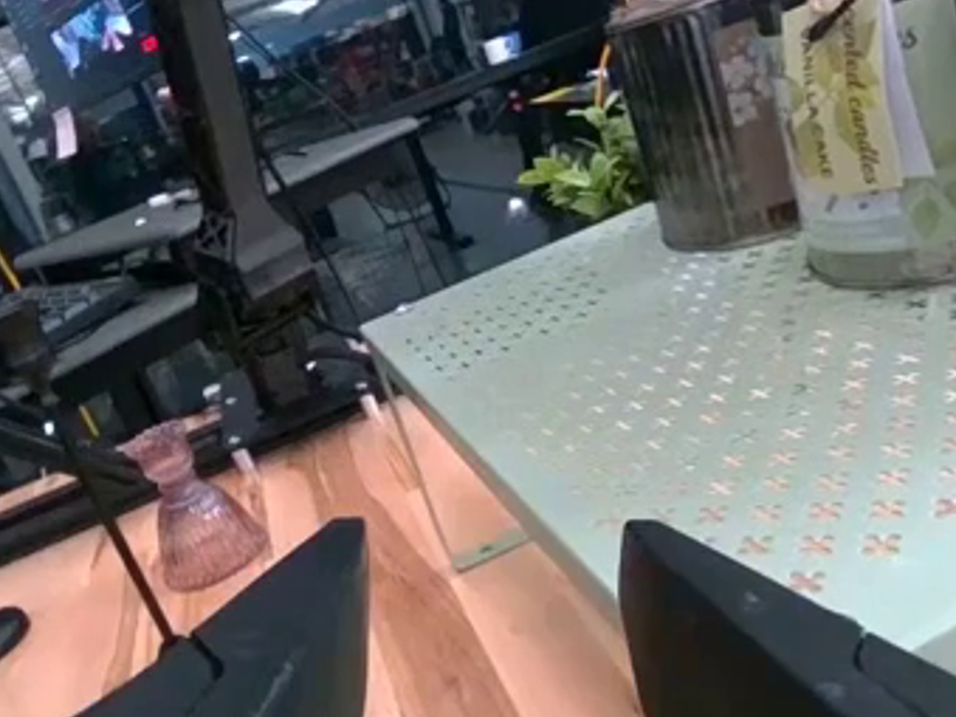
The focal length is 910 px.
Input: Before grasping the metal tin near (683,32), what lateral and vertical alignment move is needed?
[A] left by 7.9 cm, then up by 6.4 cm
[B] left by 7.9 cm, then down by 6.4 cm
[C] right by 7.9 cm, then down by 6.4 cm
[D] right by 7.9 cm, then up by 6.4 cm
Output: [D] right by 7.9 cm, then up by 6.4 cm
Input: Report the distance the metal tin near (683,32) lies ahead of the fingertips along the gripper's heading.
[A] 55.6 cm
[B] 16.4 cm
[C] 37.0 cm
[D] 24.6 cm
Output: [D] 24.6 cm
